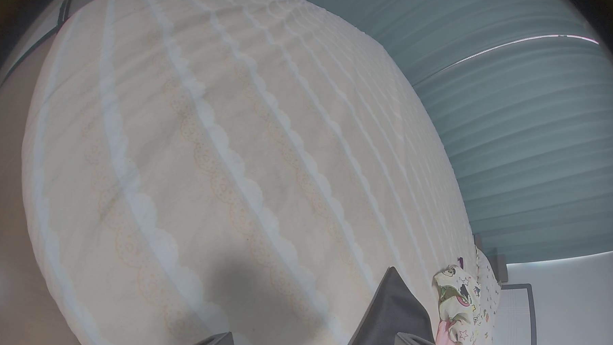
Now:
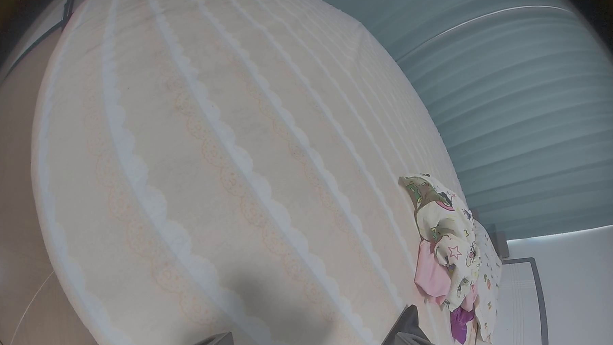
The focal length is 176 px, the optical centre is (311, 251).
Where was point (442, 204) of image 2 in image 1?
[461, 300]
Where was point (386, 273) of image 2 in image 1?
out of view
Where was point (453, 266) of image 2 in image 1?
[460, 343]
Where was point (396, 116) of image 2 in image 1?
[431, 196]
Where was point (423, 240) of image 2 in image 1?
[442, 320]
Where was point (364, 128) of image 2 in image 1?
[416, 248]
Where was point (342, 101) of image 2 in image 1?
[404, 228]
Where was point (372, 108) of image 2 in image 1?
[419, 210]
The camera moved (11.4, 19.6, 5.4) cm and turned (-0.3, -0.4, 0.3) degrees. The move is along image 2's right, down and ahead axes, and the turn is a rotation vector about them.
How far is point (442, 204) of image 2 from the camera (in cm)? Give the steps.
Match in image 1: (461, 300)
Lens distortion: too large to triangulate
Depth by eye ≈ 26.9 cm
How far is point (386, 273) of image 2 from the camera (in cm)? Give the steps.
Match in image 1: out of view, so can't triangulate
Depth by eye ≈ 23.0 cm
